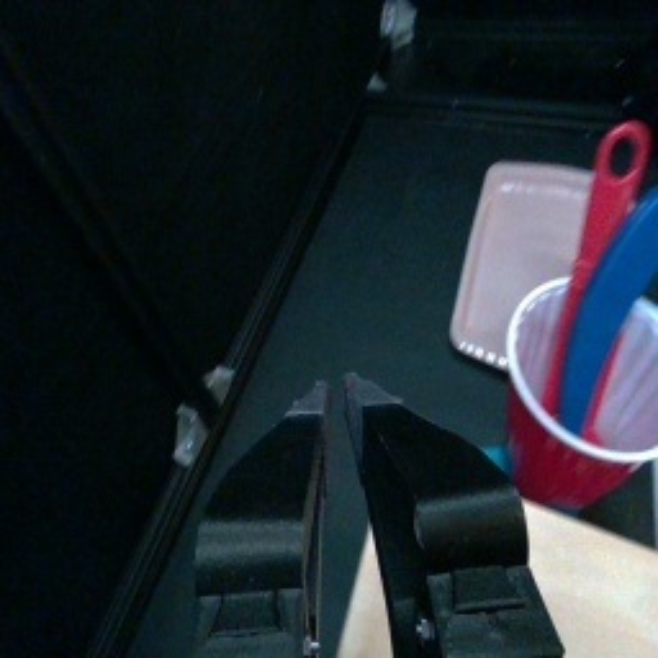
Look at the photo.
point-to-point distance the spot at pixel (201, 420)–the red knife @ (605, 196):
32 cm
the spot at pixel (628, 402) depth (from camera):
25 cm
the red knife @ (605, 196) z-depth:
23 cm
